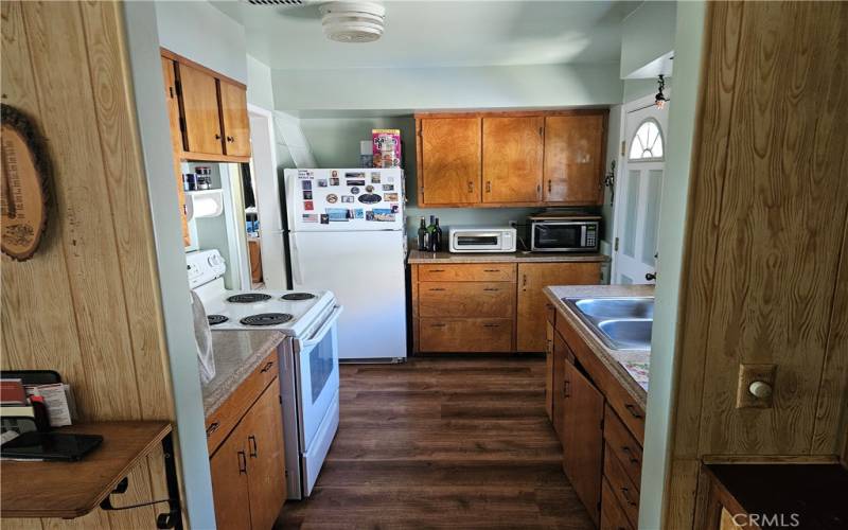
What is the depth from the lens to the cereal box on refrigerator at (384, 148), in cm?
382.8
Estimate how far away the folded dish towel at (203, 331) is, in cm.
158.0
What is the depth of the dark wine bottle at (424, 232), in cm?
420.7
